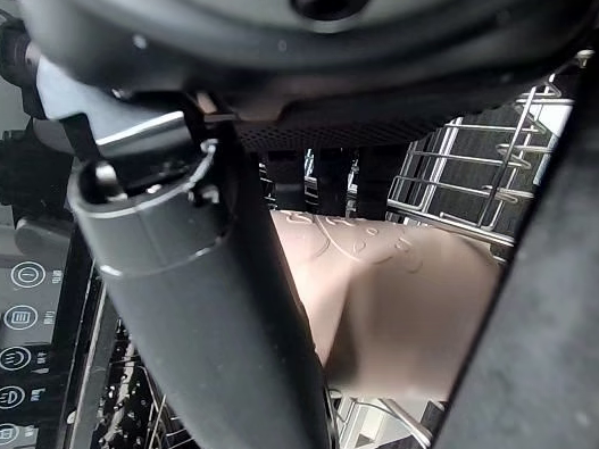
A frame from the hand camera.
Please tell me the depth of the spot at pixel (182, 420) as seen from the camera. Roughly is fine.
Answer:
7 centimetres, roughly.
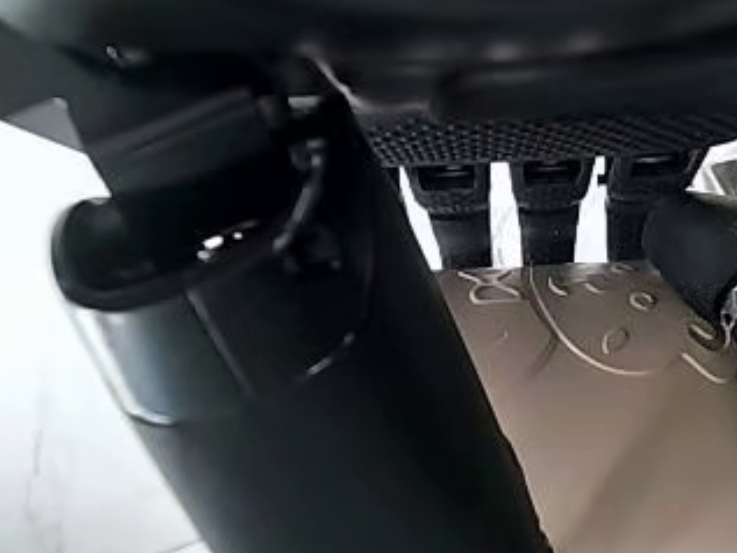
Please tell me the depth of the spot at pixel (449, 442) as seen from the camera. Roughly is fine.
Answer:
7 centimetres, roughly.
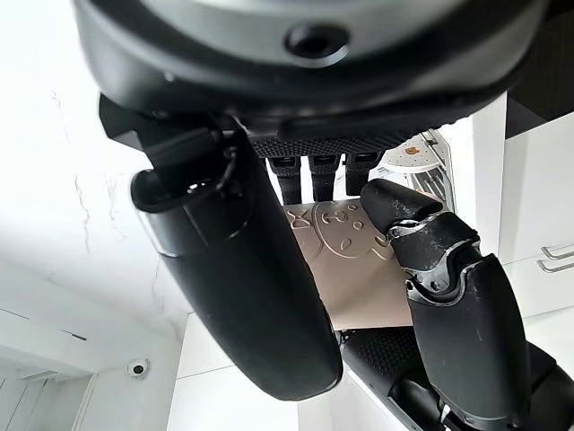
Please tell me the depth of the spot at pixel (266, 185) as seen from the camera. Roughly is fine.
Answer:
7 centimetres, roughly.
